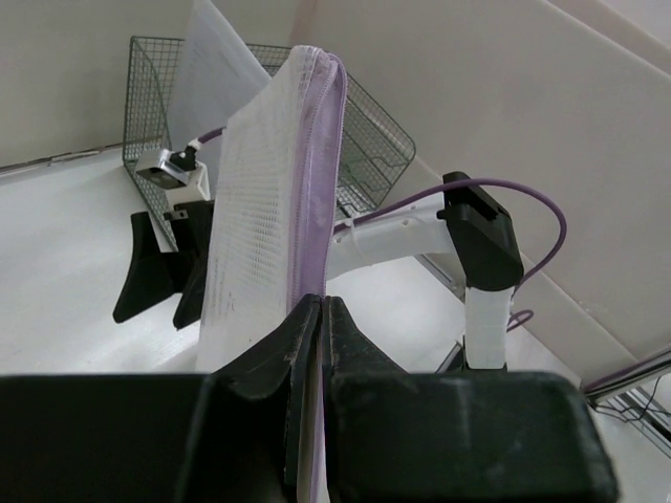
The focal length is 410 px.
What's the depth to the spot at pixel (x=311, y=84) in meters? 0.15 metres
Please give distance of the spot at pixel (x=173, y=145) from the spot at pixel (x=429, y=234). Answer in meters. 0.51 metres
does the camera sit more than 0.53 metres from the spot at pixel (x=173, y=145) yes
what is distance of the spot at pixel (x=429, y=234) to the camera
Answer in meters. 0.45 metres
